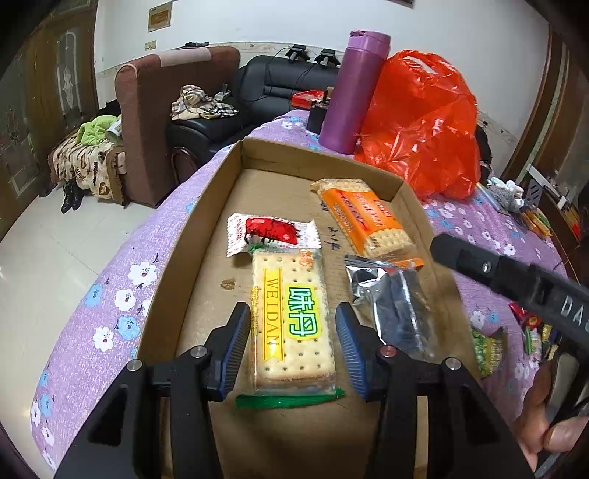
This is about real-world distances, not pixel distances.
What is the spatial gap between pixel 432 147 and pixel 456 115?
7.9cm

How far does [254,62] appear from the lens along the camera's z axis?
1.146 metres

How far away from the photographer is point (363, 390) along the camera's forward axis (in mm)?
63

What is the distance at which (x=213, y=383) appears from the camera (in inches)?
2.53

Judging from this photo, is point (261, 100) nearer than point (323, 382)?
No

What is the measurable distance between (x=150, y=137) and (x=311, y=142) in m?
1.056

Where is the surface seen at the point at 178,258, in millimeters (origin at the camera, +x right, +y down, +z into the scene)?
(-73, 6, 131)

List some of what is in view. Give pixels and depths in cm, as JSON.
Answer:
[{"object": "yellow cracker pack", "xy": [291, 313], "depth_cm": 12.9}]

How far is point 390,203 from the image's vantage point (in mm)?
271

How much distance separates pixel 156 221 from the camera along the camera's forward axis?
0.183 metres

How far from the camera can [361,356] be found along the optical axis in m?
0.075

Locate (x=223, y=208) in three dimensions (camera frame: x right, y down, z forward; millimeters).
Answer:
(-66, -37, 204)

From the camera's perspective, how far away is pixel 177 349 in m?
0.121

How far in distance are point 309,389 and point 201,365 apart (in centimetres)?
6.5

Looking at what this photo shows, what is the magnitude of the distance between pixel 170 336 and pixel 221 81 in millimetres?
1676

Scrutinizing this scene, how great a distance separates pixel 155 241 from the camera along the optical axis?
168 millimetres

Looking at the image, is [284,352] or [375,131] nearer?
[284,352]

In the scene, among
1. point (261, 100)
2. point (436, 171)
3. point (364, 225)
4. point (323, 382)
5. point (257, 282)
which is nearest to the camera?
point (323, 382)
